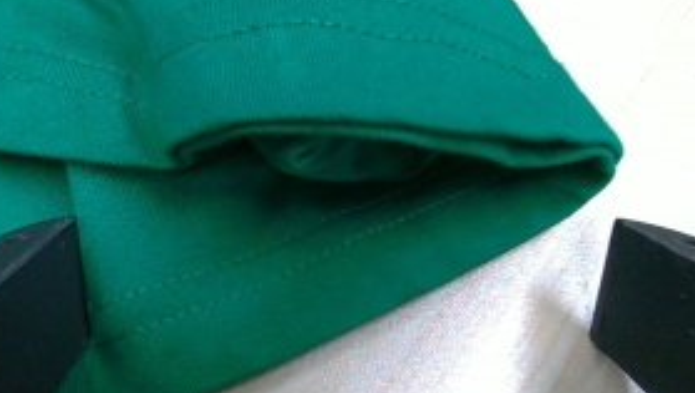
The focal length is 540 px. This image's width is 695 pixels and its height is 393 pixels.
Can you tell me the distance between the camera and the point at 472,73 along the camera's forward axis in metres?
0.082

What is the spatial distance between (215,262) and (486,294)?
5.1cm

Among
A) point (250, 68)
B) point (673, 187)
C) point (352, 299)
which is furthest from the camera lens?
point (673, 187)

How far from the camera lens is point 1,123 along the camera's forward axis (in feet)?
0.274

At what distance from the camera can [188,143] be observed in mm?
70

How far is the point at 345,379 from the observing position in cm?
9.5

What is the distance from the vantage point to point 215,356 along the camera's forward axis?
0.082 meters

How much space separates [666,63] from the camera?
0.137 meters

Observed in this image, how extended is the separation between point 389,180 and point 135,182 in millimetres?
42

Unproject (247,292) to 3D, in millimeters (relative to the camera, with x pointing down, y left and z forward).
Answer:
(15, 16, 85)

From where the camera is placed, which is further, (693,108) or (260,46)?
(693,108)

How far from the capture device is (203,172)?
0.089 m

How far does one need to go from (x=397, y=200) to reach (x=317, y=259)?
0.017 m

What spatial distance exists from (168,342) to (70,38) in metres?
0.055

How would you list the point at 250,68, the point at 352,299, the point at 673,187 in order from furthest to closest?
the point at 673,187 → the point at 352,299 → the point at 250,68

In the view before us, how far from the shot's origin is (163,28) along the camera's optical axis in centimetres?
7.6

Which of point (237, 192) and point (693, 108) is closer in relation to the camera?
point (237, 192)

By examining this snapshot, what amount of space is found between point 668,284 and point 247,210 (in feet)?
0.204

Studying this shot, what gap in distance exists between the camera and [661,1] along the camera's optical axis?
147mm

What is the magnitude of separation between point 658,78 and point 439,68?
8.5cm

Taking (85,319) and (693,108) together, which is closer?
(85,319)

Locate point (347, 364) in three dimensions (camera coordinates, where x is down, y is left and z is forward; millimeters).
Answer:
(30, 0, 95)

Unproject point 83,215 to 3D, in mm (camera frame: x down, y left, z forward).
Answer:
(3, 43, 83)
